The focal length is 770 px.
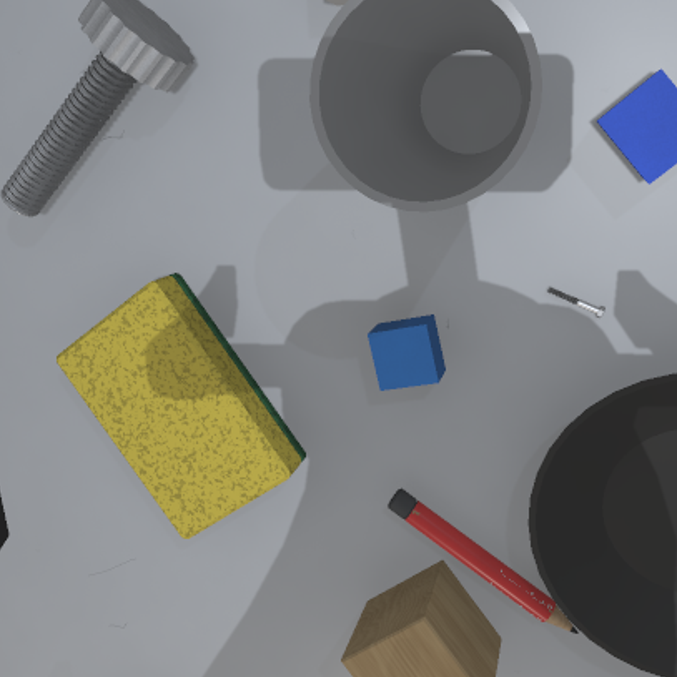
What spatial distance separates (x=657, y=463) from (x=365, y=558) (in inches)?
5.92

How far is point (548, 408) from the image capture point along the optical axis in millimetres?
346

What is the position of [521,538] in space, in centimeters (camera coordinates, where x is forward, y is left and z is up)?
(36.6, -8.7, -9.4)

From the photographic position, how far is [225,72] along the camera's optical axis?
0.349 metres

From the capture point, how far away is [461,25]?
26.9 cm

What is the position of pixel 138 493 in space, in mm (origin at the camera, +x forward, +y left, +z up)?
(426, 109, -84)

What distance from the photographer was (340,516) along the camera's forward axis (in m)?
0.392

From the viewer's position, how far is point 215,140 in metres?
0.360

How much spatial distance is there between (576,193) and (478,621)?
20.6cm

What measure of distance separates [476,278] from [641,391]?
8.3 centimetres

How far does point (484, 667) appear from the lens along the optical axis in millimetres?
353

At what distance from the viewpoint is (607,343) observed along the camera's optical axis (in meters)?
0.331

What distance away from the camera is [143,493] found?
0.425 meters

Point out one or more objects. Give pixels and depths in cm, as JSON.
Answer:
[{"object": "marker", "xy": [478, 559], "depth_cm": 36.4}, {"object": "cup", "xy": [426, 88], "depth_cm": 32.1}, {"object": "block", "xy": [656, 127], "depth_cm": 28.1}, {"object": "bolt", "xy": [579, 301], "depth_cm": 32.6}]
